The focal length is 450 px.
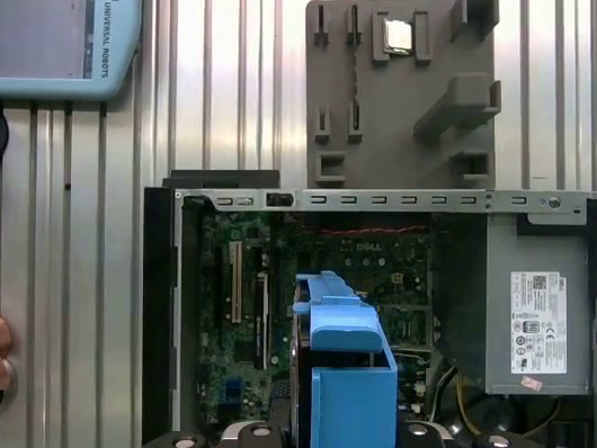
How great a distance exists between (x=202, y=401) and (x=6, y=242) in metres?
0.289

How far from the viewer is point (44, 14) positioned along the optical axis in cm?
48.5

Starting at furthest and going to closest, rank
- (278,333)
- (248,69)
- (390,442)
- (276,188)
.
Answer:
(248,69), (278,333), (276,188), (390,442)

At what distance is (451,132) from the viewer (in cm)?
49.5

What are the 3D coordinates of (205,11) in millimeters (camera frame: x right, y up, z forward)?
(-107, 244, 514)

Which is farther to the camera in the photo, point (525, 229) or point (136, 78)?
point (136, 78)

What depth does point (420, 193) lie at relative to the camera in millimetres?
326

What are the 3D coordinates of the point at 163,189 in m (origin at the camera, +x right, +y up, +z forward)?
(-0.099, 0.025, 0.331)

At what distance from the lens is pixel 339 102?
1.634 feet

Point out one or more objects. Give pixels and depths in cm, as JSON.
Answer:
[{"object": "motherboard", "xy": [368, 260], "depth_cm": 47.5}, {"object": "teach pendant", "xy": [45, 21], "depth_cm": 48.5}, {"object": "small square silver chip", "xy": [399, 35], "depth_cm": 48.8}, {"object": "grey power supply", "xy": [535, 303], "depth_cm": 33.7}, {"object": "grey holder", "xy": [407, 79], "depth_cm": 49.6}]

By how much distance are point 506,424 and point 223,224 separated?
0.378 meters

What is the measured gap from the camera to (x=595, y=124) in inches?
19.66

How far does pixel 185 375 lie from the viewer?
36.5 centimetres

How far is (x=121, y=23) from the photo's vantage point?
0.475m

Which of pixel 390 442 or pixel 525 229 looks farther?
pixel 525 229

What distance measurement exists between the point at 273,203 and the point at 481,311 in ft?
0.601

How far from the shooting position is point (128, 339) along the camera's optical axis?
1.654 feet

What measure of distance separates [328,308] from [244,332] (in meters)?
0.370
